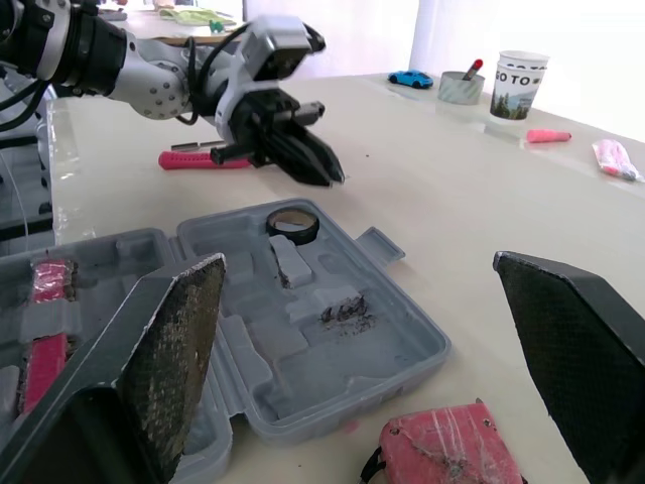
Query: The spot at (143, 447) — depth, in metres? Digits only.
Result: 0.059
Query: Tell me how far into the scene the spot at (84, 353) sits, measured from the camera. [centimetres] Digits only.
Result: 5.8
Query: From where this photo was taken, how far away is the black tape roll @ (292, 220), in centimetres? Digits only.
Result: 32.1
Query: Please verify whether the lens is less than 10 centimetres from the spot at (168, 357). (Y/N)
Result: Y
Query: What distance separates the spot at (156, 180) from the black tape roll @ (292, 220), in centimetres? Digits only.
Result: 19.3
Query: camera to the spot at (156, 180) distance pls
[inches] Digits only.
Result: 16.6
